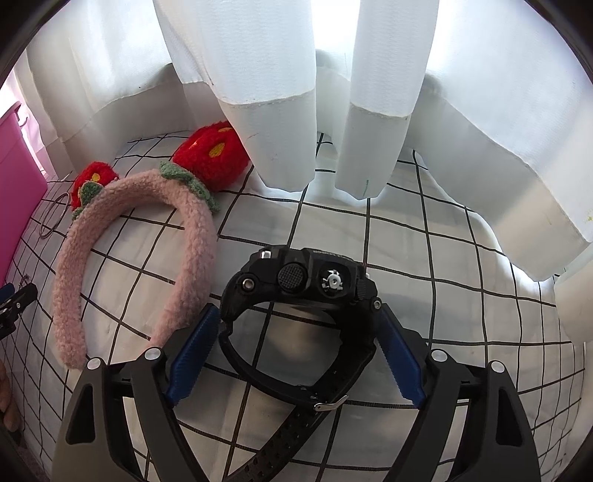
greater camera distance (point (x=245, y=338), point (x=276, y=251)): point (x=245, y=338)
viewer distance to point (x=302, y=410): 82 millimeters
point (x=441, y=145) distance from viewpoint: 137 millimeters
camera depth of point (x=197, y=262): 103 millimeters
